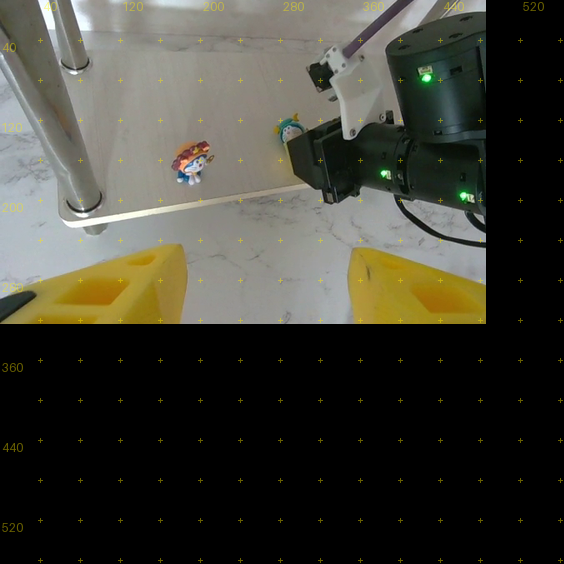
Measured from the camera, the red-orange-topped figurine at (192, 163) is 0.288 m away.
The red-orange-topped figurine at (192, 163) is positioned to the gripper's left.
